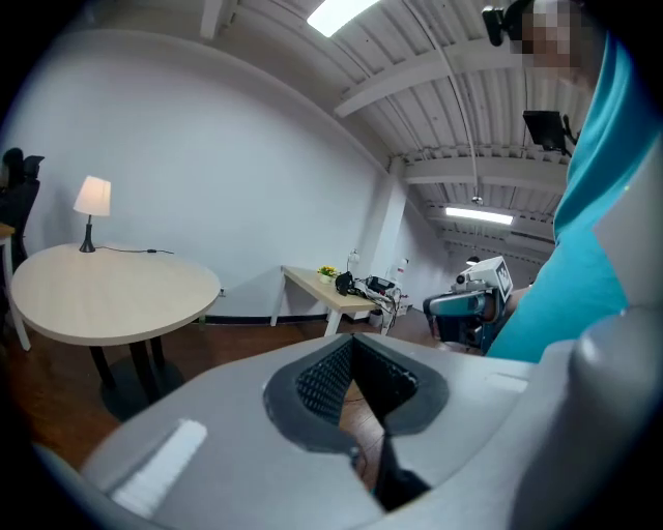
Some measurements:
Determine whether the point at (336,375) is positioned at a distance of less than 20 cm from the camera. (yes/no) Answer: yes
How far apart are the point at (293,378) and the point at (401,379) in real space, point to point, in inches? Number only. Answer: 2.0
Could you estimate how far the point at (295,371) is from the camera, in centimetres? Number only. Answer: 6.4
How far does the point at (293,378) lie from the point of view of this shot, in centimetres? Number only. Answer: 5.8
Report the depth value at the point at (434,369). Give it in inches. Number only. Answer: 2.2
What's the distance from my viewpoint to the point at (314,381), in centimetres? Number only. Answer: 6.8
